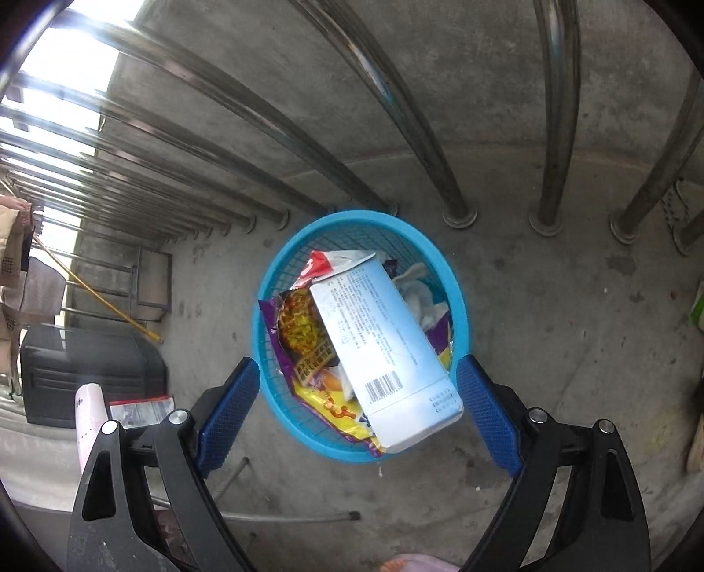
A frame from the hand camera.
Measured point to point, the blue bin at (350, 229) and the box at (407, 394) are 0.163 m apart.
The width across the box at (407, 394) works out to 0.065 m.
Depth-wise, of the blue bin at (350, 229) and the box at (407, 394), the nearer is the box.
